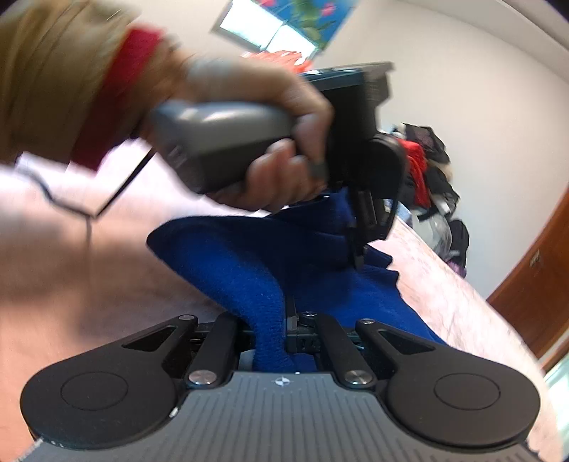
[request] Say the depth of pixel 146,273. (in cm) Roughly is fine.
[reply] 19
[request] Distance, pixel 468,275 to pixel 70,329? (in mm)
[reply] 2623
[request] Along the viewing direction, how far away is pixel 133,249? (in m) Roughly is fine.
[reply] 0.19
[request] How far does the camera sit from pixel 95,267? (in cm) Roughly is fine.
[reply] 16
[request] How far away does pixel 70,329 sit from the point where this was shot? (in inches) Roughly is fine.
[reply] 5
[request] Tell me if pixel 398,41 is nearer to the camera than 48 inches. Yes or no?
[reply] No
